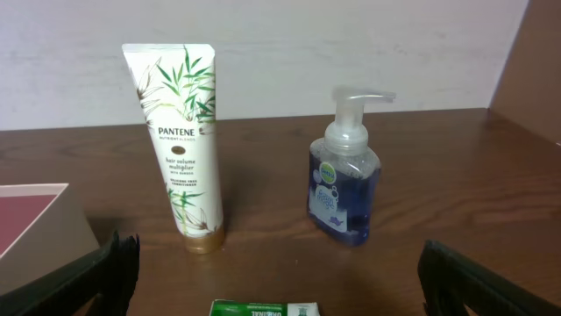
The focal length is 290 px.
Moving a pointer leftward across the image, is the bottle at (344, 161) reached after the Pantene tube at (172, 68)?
no
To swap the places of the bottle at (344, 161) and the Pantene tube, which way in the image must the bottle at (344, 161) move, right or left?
left
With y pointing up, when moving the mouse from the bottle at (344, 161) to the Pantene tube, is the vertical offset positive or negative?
positive
